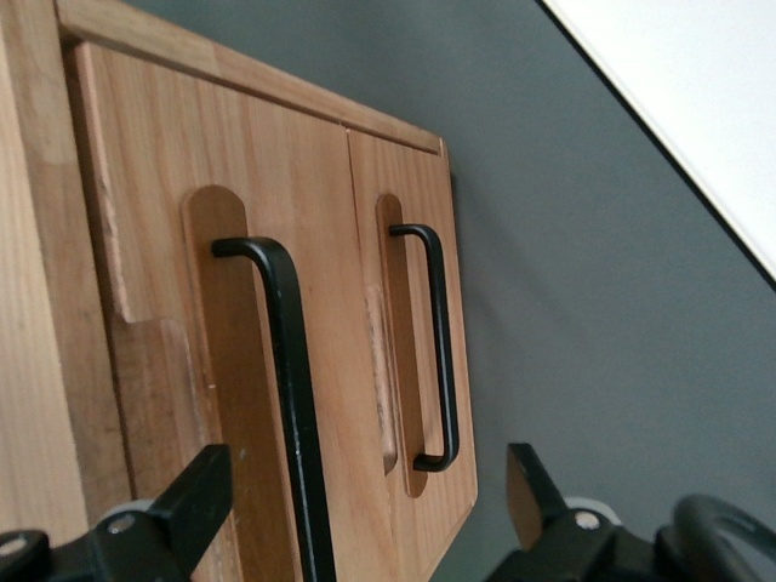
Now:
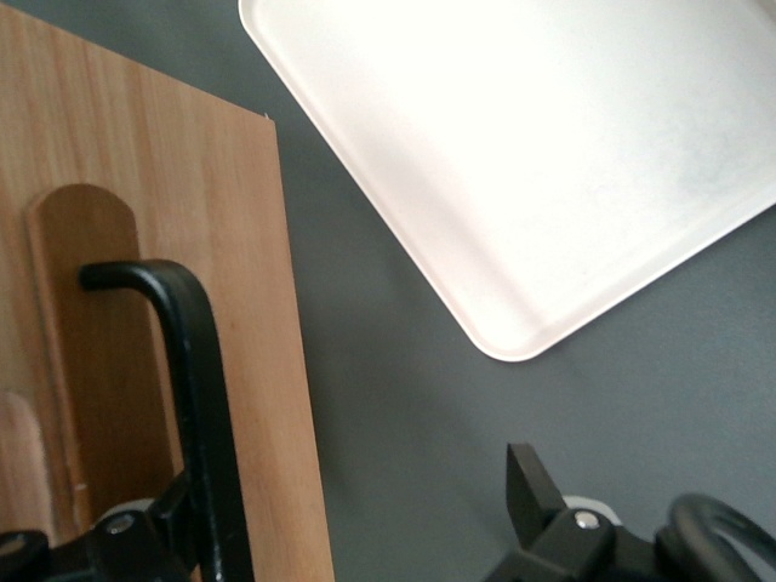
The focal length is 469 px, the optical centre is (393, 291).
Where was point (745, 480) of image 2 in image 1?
out of view
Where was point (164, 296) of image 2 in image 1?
moved
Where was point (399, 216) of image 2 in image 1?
[702, 171]
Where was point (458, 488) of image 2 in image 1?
[754, 475]
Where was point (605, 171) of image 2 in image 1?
out of view
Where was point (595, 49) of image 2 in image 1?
out of view
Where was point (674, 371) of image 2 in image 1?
out of view
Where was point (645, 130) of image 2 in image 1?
out of view
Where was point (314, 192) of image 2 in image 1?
[590, 147]
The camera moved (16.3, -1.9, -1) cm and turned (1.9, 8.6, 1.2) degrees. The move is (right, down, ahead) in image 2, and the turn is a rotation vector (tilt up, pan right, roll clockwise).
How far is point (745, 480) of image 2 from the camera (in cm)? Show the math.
In image 1: out of view, so can't triangulate
Depth by eye ≈ 31.5 cm
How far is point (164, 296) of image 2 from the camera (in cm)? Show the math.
In image 1: it moved, so can't triangulate
Depth by eye ≈ 11.1 cm
